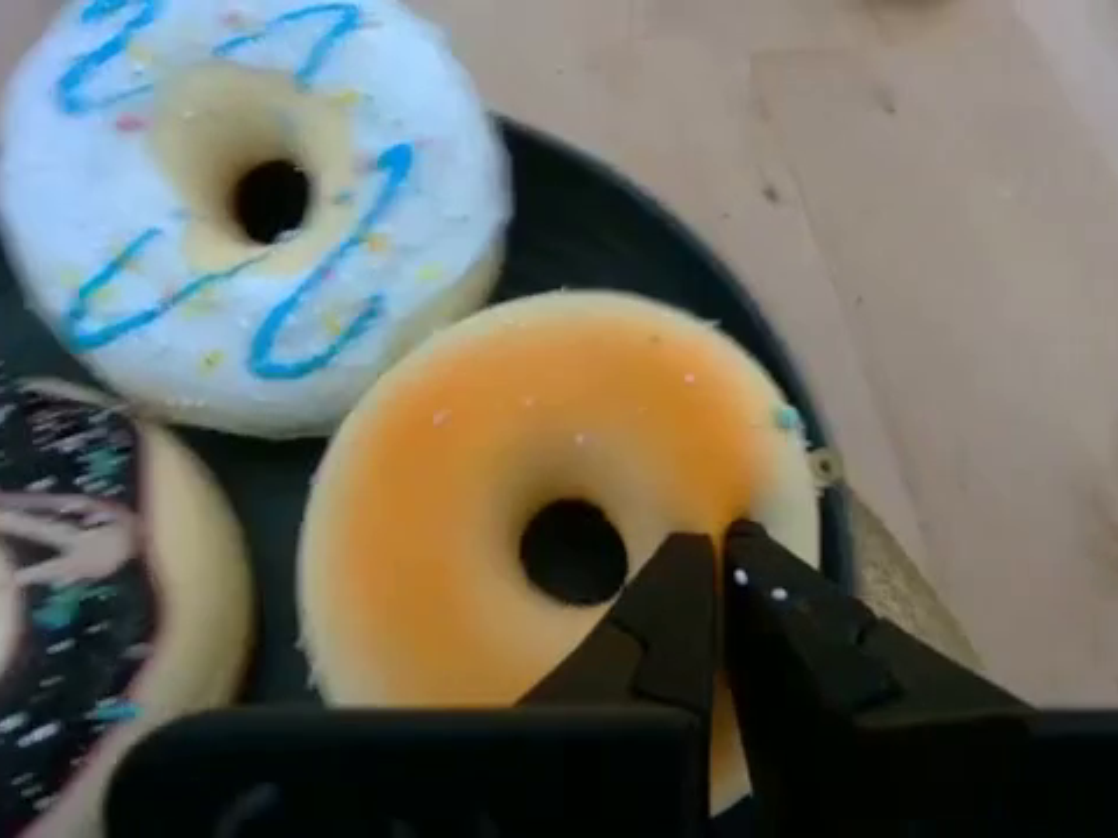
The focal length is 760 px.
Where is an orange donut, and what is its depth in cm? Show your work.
Pixel: (476, 503)
Edges: (301, 596), (772, 382)
Size in the image = sqrt((772 - 301)^2 + (596 - 382)^2) = 517 px
True size ≈ 7.5 cm
Distance from the camera = focal length * true size / size in the image = 760 * 7.5 / 517 = 11.0 cm
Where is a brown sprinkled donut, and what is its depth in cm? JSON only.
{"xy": [22, 580], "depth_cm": 10.3}
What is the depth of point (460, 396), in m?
0.11
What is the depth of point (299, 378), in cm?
12.6
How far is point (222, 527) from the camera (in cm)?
11.8
